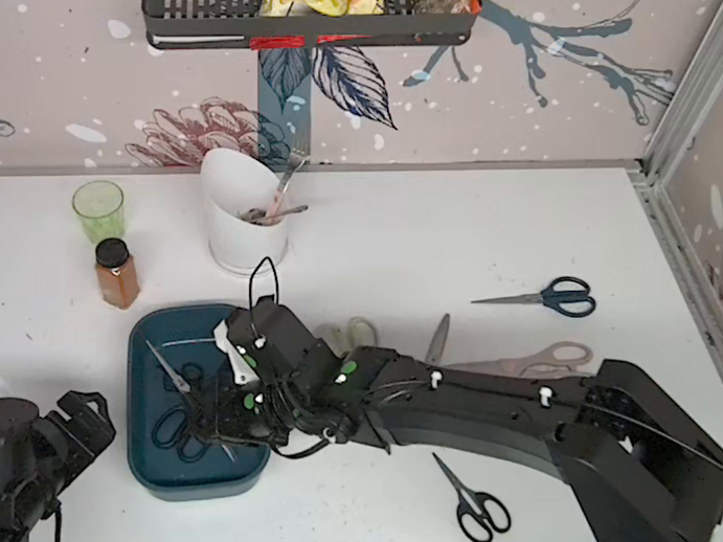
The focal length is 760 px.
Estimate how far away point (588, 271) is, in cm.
111.1
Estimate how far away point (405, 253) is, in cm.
113.2
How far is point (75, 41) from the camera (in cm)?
110.8
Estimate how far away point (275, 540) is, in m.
0.861
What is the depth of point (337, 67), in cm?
115.9
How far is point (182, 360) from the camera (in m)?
1.001
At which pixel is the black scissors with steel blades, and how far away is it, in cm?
(439, 341), 102.4 cm
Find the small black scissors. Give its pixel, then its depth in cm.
(195, 427), 84.6 cm
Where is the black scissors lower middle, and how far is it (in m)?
(196, 431), 0.845 m
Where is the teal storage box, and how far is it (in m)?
(166, 345), 1.006 m
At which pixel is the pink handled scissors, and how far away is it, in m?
(555, 359), 1.000 m
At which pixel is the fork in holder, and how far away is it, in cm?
(276, 212), 105.7 cm
